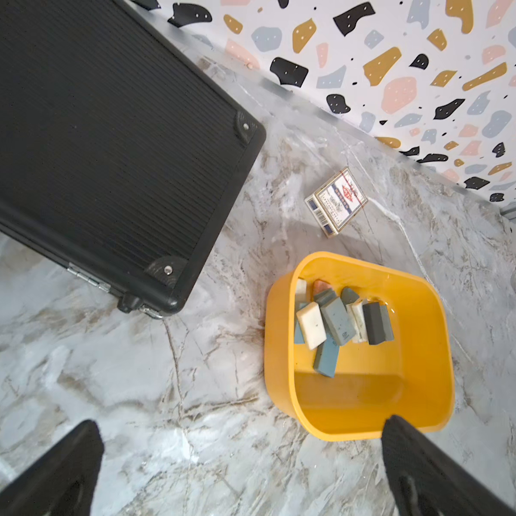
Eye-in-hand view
Relative to where the hand is now, is the black case near (38, 108) left or right?
[1] right
[2] left
[2] left
up/down in my cam frame to face the black case near (38, 108)
[1] down
[2] up
[2] up
